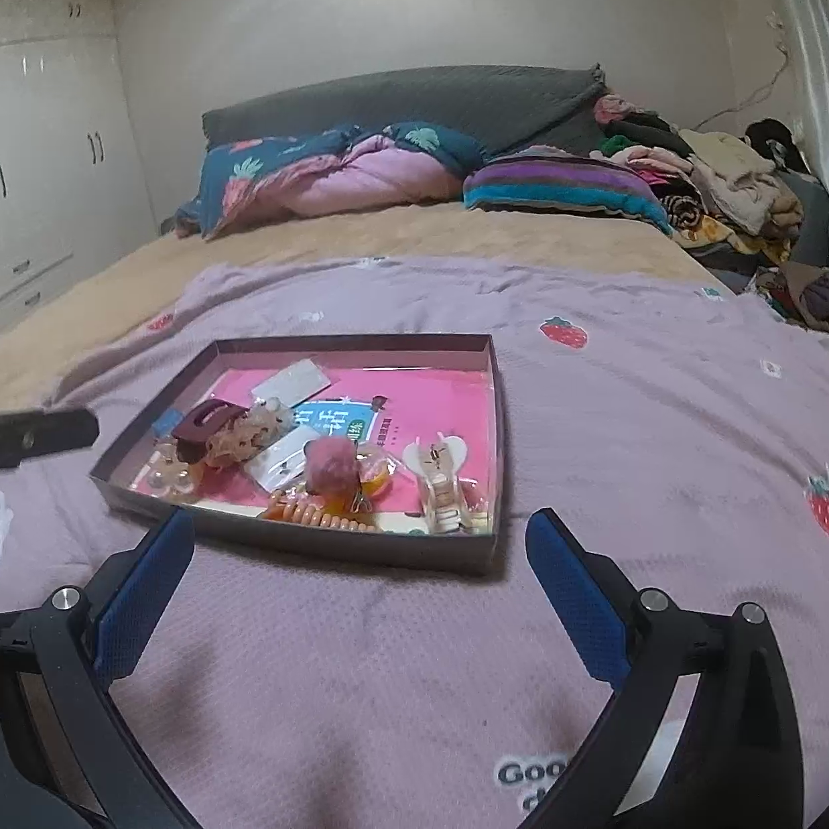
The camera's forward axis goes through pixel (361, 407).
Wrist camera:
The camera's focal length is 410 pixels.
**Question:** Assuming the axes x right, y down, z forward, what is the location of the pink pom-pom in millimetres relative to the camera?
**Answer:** -17, 43, 241

